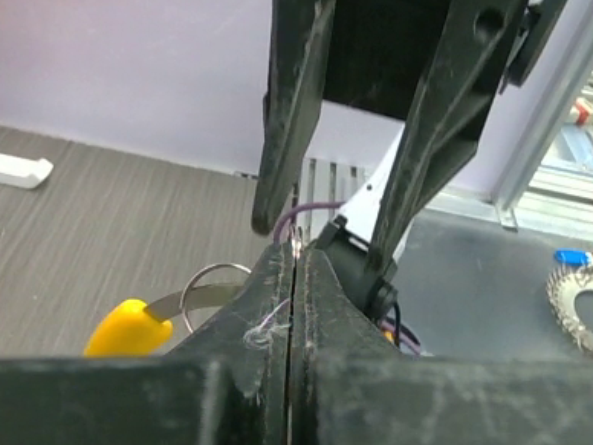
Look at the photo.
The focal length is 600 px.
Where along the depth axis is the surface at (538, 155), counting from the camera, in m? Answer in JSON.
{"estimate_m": 0.795}
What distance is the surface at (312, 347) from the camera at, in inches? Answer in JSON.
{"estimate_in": 3.4}
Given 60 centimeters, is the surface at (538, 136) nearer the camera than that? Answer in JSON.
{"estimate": false}
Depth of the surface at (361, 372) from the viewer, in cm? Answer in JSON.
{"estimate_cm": 3.6}
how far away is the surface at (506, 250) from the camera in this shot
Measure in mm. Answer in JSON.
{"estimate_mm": 793}
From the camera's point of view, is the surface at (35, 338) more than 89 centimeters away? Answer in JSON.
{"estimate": false}
